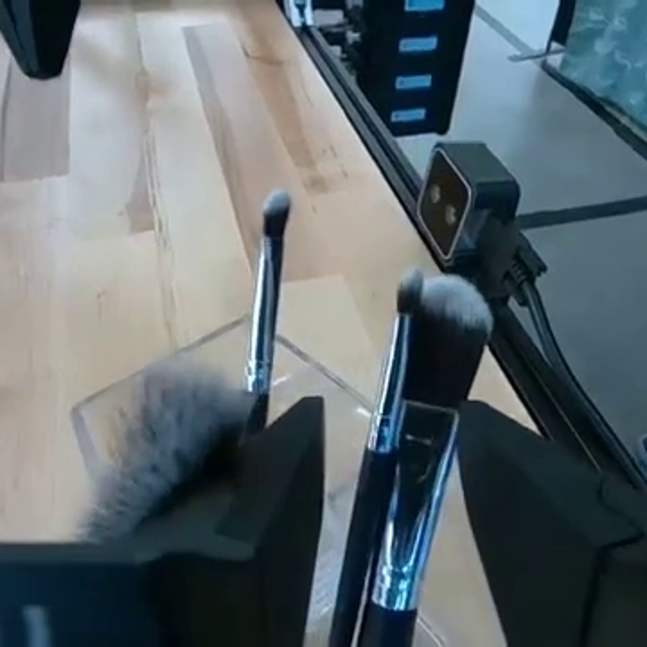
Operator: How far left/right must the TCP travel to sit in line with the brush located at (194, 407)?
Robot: left: 2.8 cm
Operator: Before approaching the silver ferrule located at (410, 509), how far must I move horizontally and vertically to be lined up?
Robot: right: 0.1 cm / down: 1.3 cm
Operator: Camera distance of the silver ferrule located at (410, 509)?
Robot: about 10.8 cm
